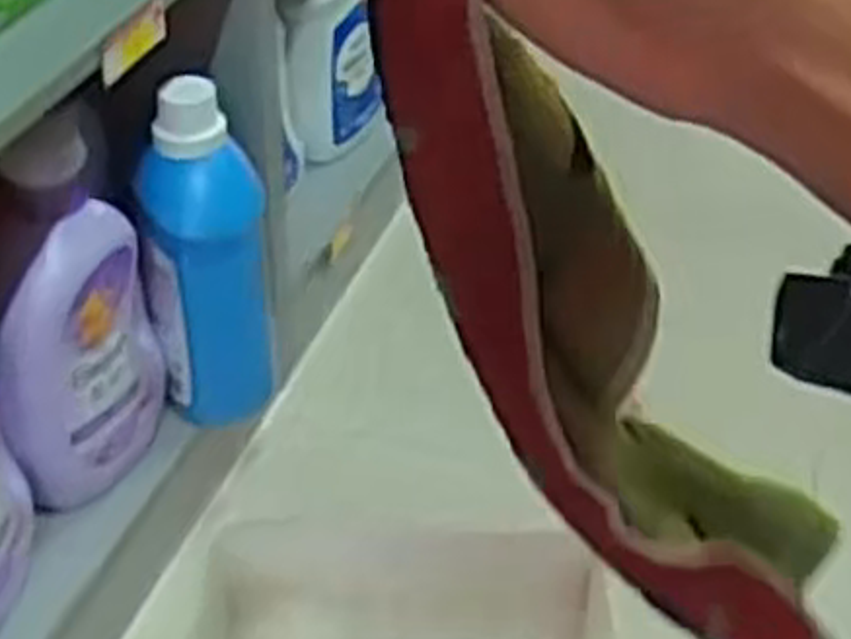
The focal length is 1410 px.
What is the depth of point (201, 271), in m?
1.156
